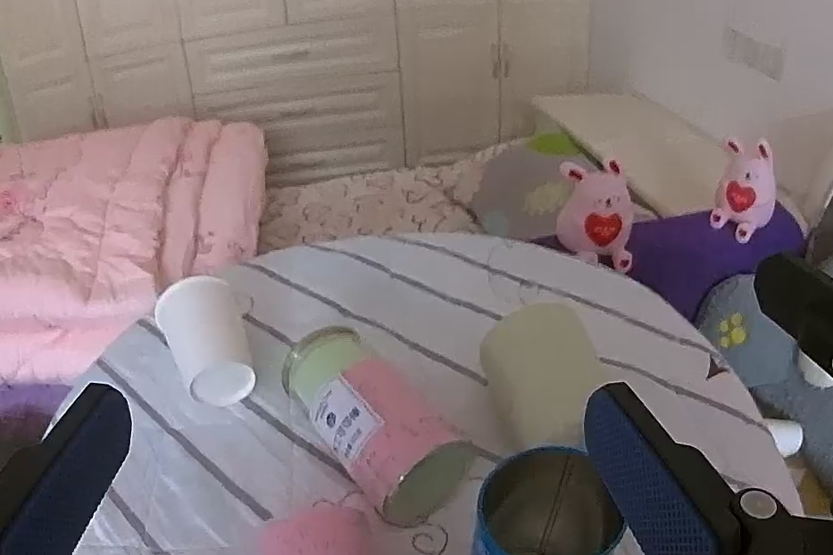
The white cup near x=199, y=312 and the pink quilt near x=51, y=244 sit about 75.3 cm from each other.
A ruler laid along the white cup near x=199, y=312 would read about 10.4 cm.
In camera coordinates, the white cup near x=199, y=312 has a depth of 40.5 cm.
